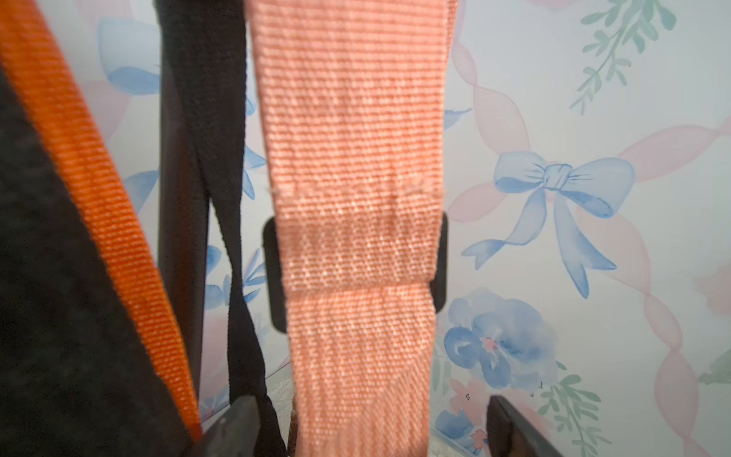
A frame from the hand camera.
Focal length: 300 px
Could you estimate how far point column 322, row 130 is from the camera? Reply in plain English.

Along the camera's viewing axis, point column 322, row 130 is 6.6 cm out.

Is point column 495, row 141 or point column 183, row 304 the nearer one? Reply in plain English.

In this photo, of point column 495, row 141 and point column 183, row 304, the one closer to the camera is point column 183, row 304.

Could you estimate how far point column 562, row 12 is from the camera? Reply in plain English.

The camera is separated from point column 562, row 12 by 33.9 cm.

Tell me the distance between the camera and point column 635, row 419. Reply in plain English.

The distance between the camera and point column 635, row 419 comes out to 35.0 cm.

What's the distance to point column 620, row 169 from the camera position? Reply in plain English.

Measured from the camera, point column 620, row 169 is 32.9 cm away.

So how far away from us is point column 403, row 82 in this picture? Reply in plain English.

Point column 403, row 82 lies at roughly 6.7 cm from the camera.

